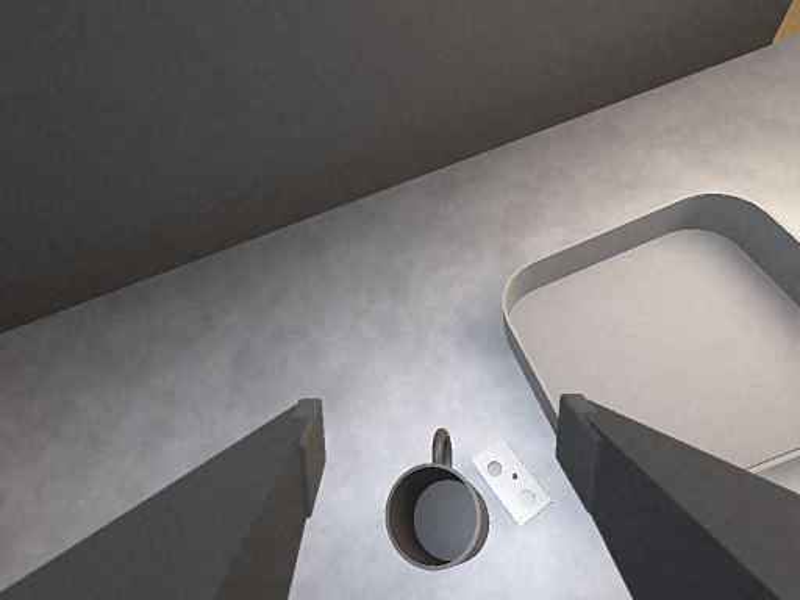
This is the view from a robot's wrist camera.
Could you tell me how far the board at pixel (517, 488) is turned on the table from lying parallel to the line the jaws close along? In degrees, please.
57°
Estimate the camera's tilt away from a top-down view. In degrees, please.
32°
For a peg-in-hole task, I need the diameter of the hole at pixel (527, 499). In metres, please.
0.016 m
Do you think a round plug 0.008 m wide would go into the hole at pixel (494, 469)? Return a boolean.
True
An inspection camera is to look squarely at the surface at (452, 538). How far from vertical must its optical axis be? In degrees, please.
0°
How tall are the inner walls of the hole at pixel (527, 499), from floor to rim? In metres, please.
0.008 m
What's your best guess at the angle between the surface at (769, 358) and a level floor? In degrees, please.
0°
